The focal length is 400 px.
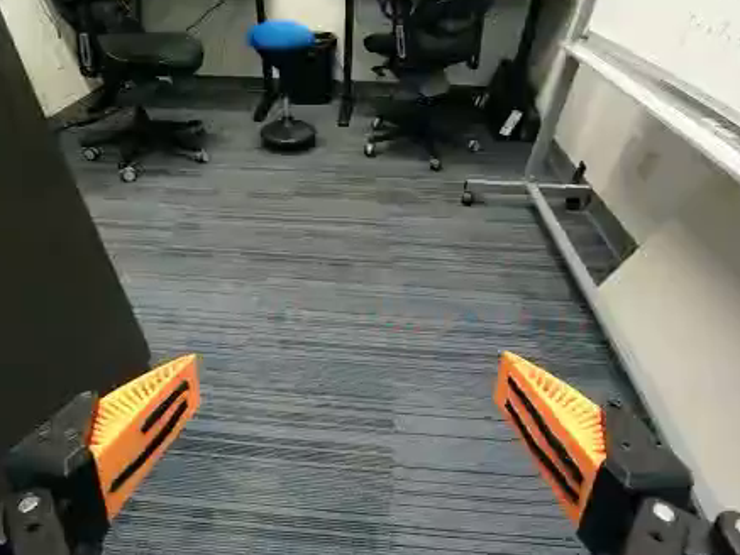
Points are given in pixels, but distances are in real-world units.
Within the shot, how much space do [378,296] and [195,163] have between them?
1331mm

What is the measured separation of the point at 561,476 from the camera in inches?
5.42

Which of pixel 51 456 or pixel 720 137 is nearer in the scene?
pixel 51 456

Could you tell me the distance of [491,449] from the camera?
1044 millimetres

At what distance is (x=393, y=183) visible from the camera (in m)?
2.011

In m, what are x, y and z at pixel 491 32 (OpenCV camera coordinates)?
(0.776, -1.581, 2.643)

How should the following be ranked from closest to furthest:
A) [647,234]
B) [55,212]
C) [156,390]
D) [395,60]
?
1. [156,390]
2. [55,212]
3. [647,234]
4. [395,60]

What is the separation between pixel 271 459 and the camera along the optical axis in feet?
3.193

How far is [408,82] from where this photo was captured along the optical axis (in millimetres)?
2104

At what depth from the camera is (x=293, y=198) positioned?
186.3 centimetres

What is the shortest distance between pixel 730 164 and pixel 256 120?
7.719 ft

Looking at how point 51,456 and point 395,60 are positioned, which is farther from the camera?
point 395,60

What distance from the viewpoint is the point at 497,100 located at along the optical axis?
256.7 cm

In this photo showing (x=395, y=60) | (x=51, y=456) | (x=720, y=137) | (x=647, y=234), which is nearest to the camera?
(x=51, y=456)

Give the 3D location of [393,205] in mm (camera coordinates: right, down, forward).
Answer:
(103, -336, 1869)

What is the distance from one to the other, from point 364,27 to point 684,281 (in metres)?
2.468

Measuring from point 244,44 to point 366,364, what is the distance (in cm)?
261.4

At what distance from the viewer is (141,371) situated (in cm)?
106.9

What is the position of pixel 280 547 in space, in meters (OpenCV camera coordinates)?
(-0.191, 0.571, 0.842)

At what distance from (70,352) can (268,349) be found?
560 millimetres

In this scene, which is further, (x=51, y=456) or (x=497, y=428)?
(x=497, y=428)

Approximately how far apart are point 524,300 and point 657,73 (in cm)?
73.6

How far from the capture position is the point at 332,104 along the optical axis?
2801 millimetres
